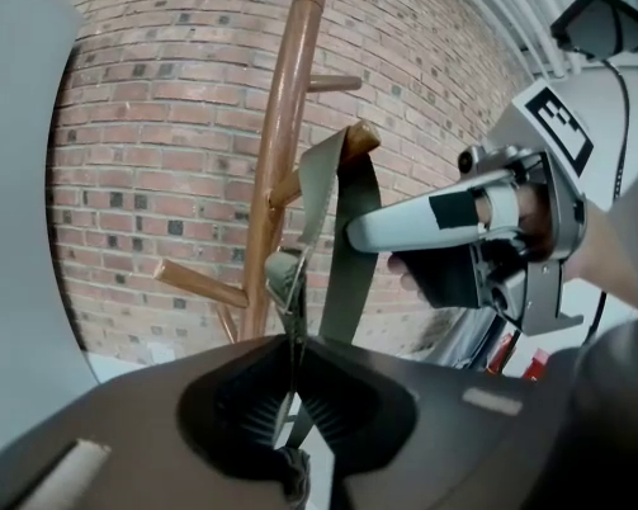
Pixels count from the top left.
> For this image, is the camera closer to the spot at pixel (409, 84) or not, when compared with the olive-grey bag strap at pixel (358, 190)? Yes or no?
no
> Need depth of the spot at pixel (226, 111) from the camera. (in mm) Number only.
356
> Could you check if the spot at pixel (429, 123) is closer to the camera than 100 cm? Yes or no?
yes
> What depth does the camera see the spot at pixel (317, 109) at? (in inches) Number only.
16.9
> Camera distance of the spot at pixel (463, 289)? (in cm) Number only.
13.3
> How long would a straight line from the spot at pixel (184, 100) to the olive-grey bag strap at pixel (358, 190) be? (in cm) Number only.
51.0
